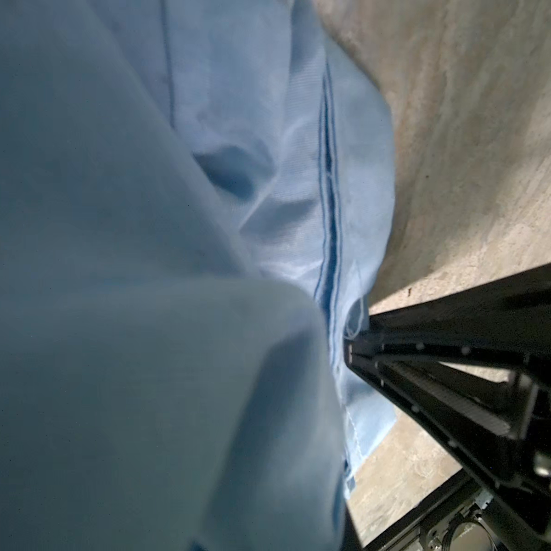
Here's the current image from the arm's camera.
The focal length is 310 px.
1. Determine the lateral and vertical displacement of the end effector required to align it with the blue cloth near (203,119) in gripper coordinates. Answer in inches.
0.9 inches left; 3.4 inches up
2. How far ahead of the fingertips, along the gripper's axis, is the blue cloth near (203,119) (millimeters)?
24 millimeters
